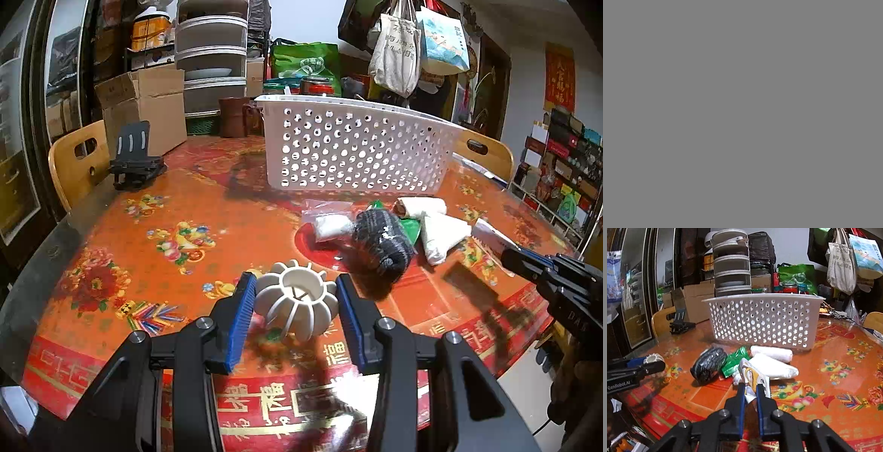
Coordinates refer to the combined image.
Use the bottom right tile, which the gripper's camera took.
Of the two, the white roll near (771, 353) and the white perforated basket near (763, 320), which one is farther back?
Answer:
The white perforated basket.
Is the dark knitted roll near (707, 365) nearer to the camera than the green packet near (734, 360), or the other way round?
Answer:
The dark knitted roll.
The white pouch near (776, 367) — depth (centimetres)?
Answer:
19.1 cm.
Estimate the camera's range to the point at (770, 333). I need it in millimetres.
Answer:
283 mm.
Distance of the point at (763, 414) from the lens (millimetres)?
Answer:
73 mm.
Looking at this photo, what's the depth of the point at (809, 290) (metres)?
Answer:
1.074 m.
